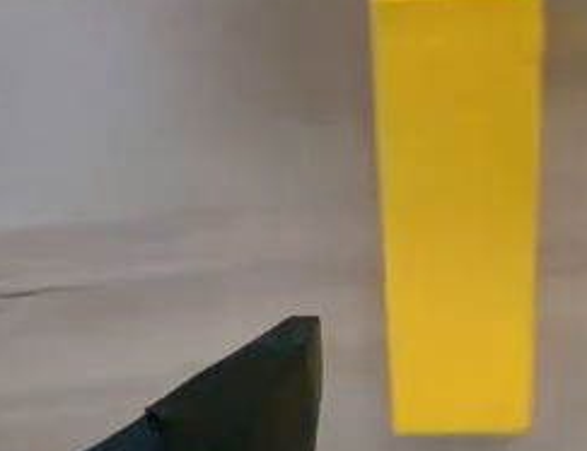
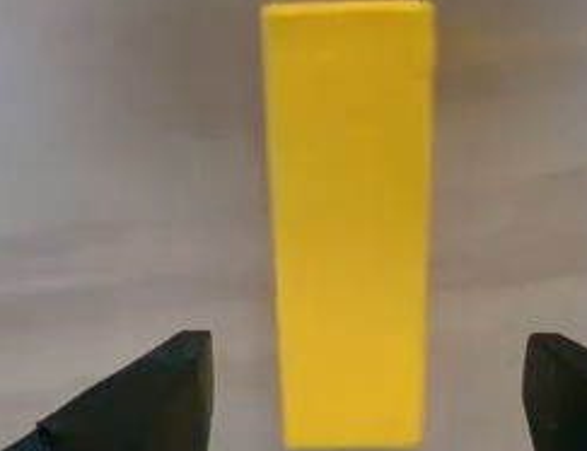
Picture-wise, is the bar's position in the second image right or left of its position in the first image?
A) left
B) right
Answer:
A
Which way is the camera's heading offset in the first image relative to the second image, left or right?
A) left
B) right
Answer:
A
